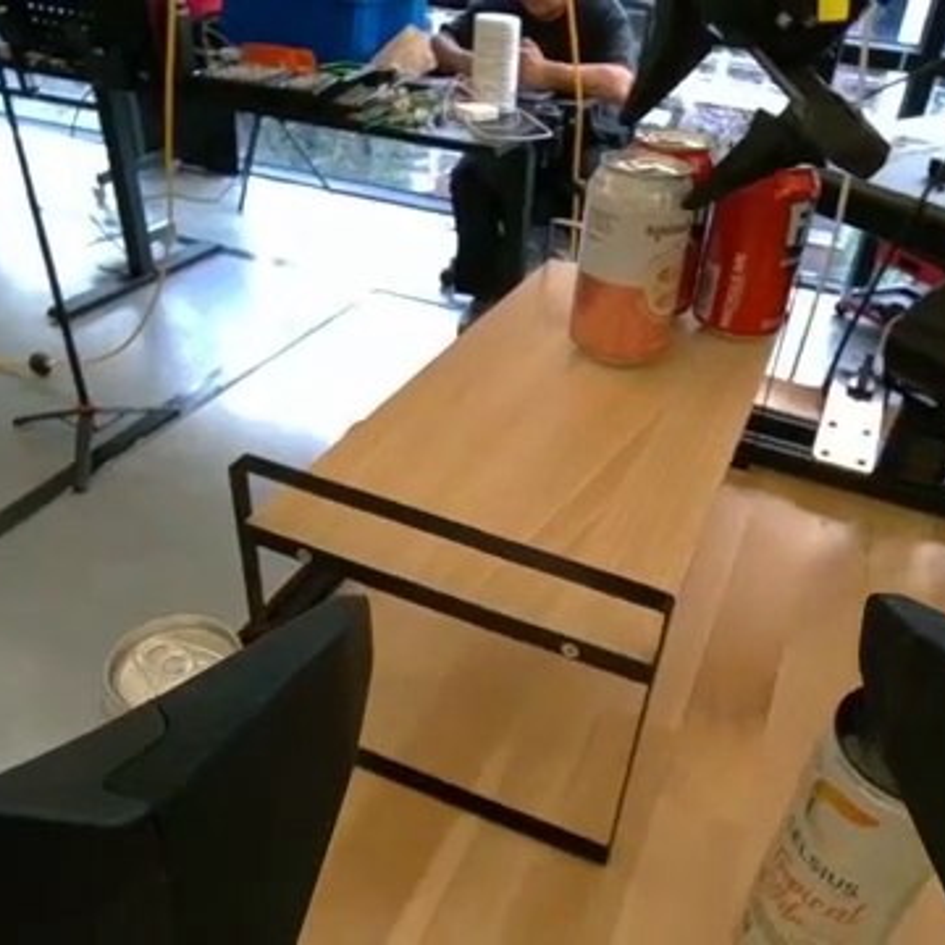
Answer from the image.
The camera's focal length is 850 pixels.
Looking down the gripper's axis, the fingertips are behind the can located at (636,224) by 17 in.
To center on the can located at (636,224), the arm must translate right.
